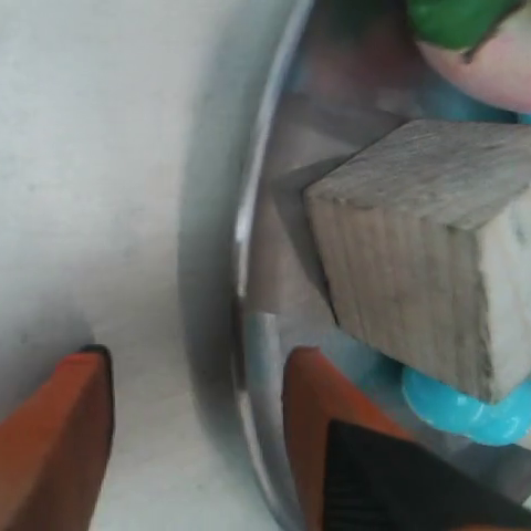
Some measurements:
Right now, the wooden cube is 2.3 inches from the gripper tips.
